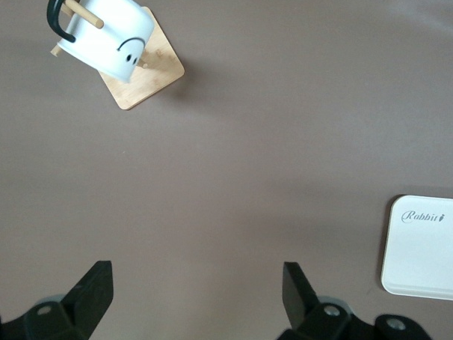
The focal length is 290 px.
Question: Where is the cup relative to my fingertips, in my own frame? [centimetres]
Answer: 11.4 to the left, 18.6 up, 19.3 forward

